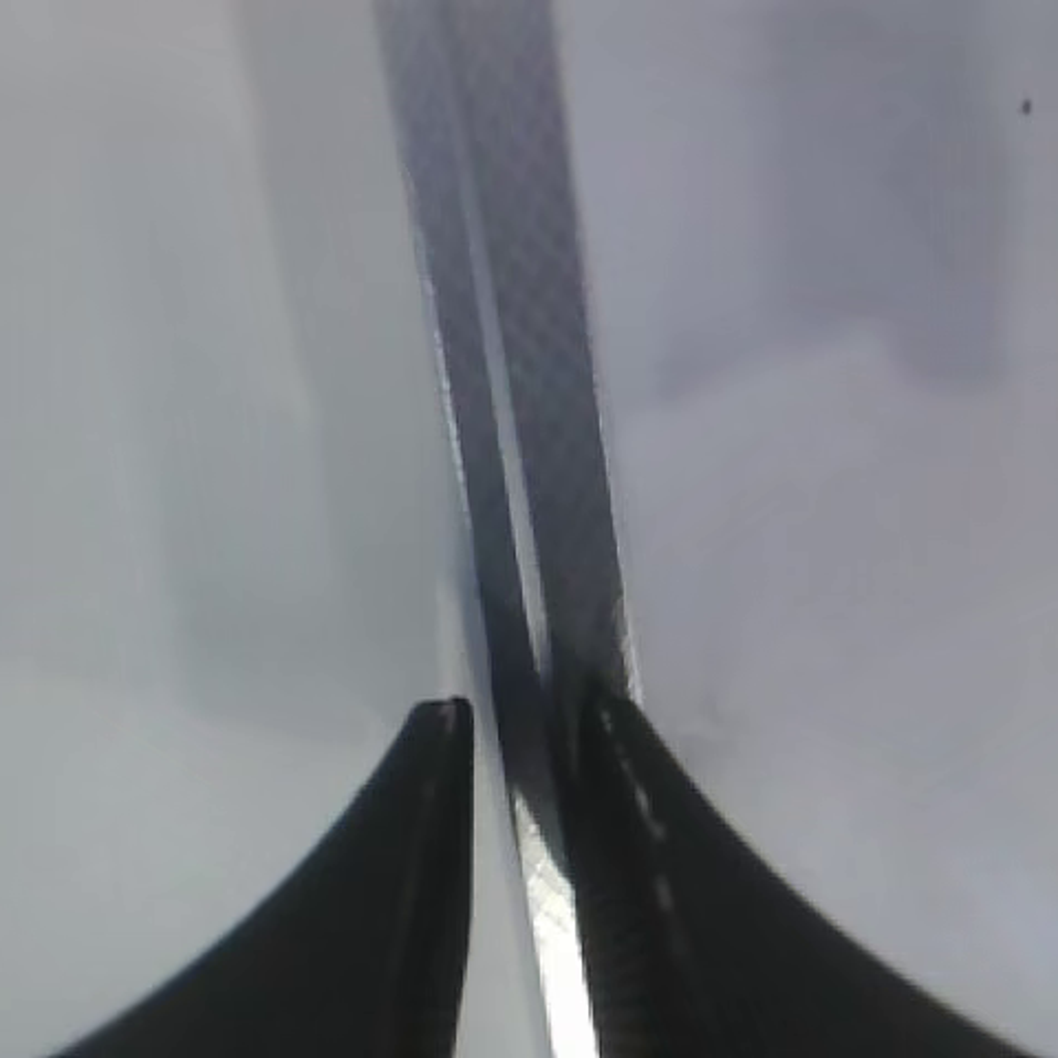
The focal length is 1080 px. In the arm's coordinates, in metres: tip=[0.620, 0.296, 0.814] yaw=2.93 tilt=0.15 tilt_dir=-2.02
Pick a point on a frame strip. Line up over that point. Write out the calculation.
Frame strip: pixel (508, 331)
Going straight down, the gripper lands at: (528, 797)
Gap right in the image ≈ -0.003 m
Gap up in the image ≈ 0.053 m
Image right, in the arm's axes = (cos(yaw), sin(yaw)) = (cos(2.93), sin(2.93)) = (-0.978, 0.210)
Image up, in the arm's axes = (-sin(yaw), cos(yaw)) = (-0.210, -0.978)
Move = gap right × image right + gap up × image up = -0.003 × (-0.978, 0.210) + 0.053 × (-0.210, -0.978) = (-0.008, -0.052) m
Goal = tip + move = (0.620, 0.296) + (-0.008, -0.052) = (0.612, 0.244) m
Length of the move = √((-0.008)² + (-0.052)²) = 0.053 m
Already lined up (within 0.02 m)? 0.053 ≥ 0.02, so no
